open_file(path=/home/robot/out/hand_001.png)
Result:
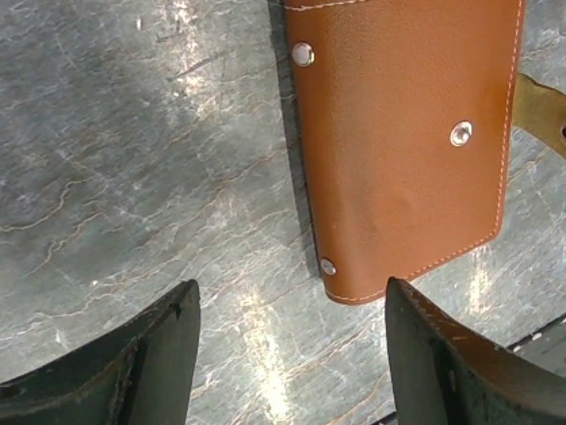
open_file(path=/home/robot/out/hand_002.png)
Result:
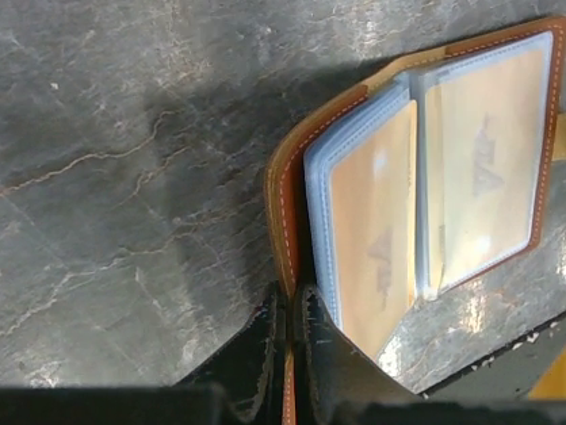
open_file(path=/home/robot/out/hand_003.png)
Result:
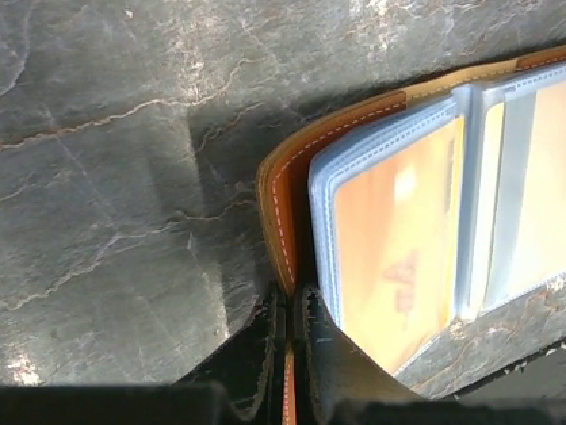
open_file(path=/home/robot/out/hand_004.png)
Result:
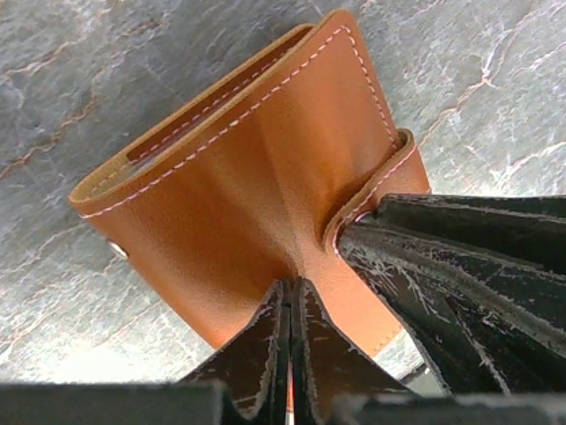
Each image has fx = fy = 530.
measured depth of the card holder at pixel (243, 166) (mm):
123
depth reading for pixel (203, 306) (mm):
141
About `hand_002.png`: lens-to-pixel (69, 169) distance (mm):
139
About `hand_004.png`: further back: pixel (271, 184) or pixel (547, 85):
pixel (547, 85)
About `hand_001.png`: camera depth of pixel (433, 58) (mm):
159
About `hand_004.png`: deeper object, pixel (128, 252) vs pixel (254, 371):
pixel (128, 252)
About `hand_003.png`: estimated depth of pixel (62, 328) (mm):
138
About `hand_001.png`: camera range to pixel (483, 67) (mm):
170
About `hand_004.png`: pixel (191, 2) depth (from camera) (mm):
121
